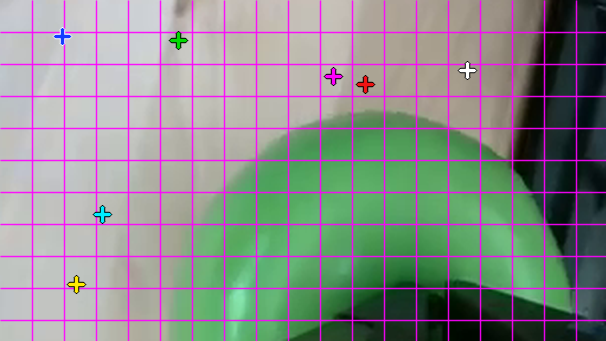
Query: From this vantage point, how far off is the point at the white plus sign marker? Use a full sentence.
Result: The point at the white plus sign marker appears at a camera distance of 16.9 cm.
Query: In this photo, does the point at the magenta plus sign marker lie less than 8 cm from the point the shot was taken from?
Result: no
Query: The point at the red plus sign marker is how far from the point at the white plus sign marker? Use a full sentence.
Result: A string stretched from the point at the white plus sign marker to the point at the red plus sign marker would measure 2.7 cm.
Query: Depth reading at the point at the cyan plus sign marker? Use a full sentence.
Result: From the viewpoint of this photo, the point at the cyan plus sign marker is 17.4 cm away.
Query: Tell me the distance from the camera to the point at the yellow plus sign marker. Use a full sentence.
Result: From the lens, the point at the yellow plus sign marker is about 17.5 cm away.
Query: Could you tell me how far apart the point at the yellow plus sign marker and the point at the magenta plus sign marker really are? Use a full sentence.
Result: The real-world distance between the point at the yellow plus sign marker and the point at the magenta plus sign marker is approximately 8.7 cm.
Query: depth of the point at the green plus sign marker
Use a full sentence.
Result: In this image, the depth of the point at the green plus sign marker is roughly 17.1 cm.
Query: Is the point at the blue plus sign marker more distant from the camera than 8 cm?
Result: yes
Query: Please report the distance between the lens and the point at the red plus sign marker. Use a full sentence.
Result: Looking through the camera, the point at the red plus sign marker is about 17.0 cm away.
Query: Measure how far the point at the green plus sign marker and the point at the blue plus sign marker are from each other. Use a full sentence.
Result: The point at the green plus sign marker and the point at the blue plus sign marker are 2.9 cm apart.
